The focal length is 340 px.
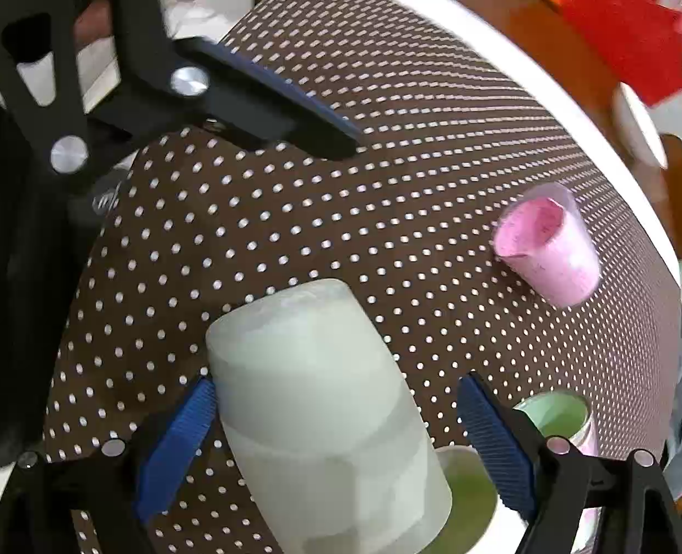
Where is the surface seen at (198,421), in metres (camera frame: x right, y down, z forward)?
(-0.045, 0.045, 0.094)

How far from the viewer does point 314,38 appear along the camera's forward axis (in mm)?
190

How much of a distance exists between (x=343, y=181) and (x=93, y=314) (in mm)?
142

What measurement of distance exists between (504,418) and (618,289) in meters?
0.330

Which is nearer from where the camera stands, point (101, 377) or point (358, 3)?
point (101, 377)

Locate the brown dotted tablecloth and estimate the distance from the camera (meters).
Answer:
(277, 232), 0.161 meters

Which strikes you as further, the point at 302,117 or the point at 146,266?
the point at 146,266

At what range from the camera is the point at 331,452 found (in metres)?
0.090

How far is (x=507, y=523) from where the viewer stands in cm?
12.1

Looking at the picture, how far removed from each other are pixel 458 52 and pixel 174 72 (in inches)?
11.29

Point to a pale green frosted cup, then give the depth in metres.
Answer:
(328, 430), 0.092 metres

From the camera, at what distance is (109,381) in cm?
12.3

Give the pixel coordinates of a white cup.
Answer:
(466, 519)

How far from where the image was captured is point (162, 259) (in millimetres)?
140

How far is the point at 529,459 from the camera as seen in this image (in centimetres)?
6.4

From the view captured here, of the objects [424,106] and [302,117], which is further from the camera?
[424,106]

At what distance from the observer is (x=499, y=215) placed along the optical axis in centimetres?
21.9

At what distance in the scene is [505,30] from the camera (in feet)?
0.965

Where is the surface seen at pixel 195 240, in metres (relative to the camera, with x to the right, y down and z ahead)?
(-0.067, -0.017, 0.147)

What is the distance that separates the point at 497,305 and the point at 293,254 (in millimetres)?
135
